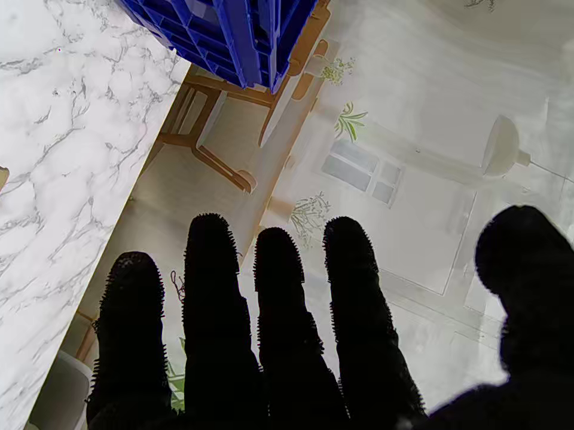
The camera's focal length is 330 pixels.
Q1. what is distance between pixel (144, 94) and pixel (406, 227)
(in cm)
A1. The distance is about 47.8 cm.

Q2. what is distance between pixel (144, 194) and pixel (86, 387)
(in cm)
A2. The distance is about 34.6 cm.

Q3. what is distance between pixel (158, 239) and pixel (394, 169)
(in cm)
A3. The distance is about 46.8 cm.

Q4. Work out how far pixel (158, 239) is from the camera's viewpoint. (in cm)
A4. The camera is 61.8 cm from pixel (158, 239).

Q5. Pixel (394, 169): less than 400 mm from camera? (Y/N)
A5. N

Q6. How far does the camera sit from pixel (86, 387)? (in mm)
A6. 561 mm, roughly.

